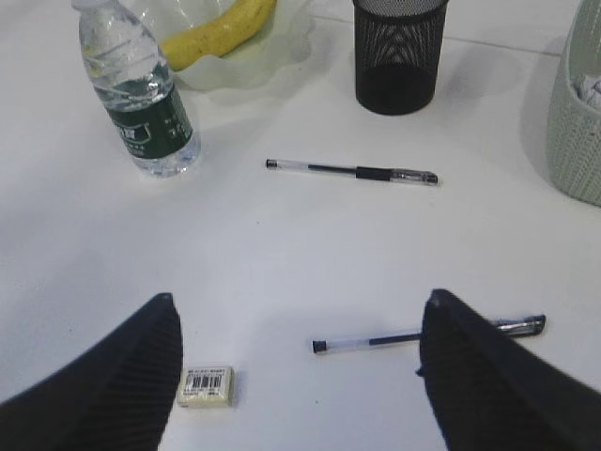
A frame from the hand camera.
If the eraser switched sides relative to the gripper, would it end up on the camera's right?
Yes

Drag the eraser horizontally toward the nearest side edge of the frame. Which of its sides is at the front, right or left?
Left

